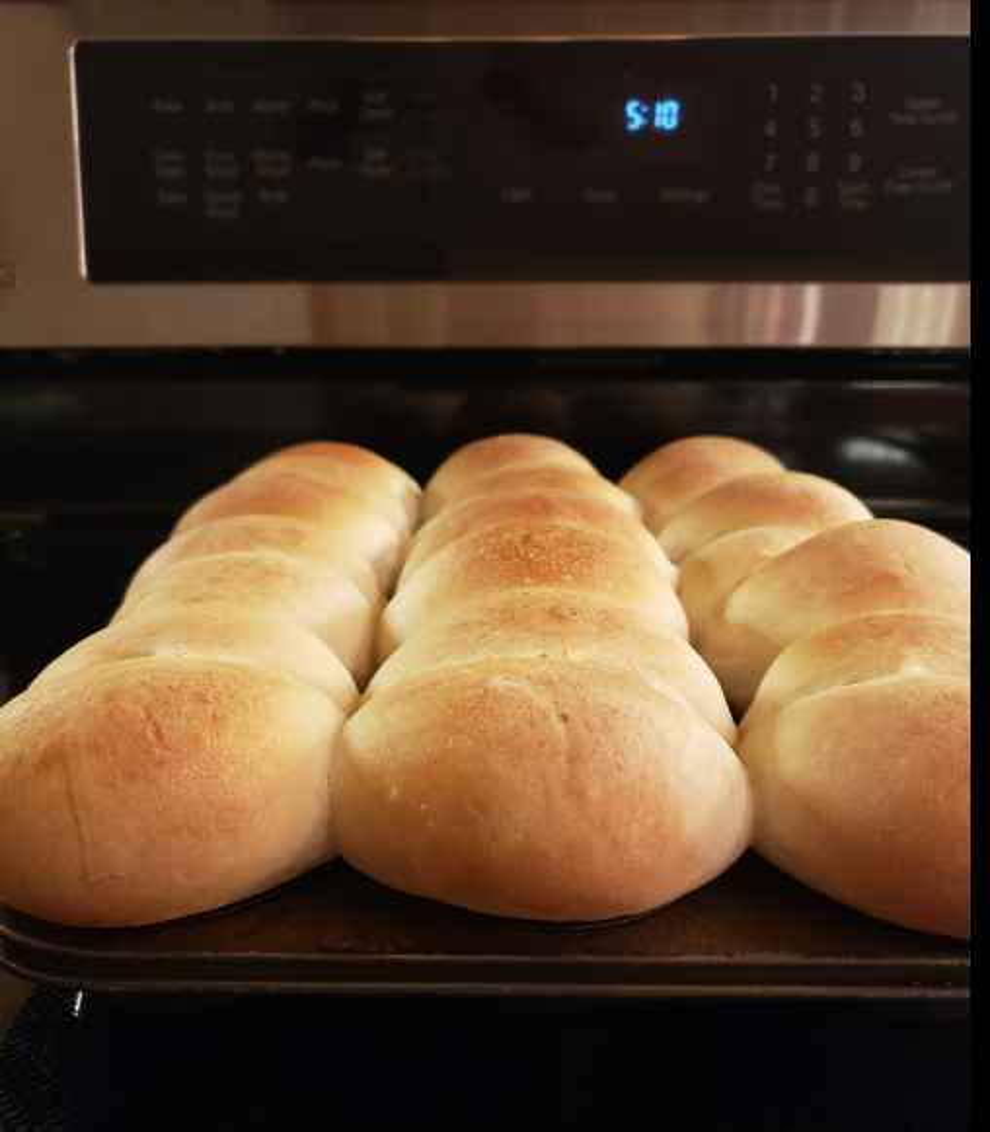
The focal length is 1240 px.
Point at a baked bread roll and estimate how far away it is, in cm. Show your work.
Location: (536, 790)
Edges: (330, 774), (751, 809)
Size in the image = sqrt((751 - 330)**2 + (809 - 774)**2) = 422 px
True size ~ 9.9 cm
Depth = focal length * true size / size in the image = 1240 * 9.9 / 422 = 29.1 cm
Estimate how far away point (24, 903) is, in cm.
28.7
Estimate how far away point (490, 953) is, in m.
0.279
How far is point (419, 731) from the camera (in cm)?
30.2
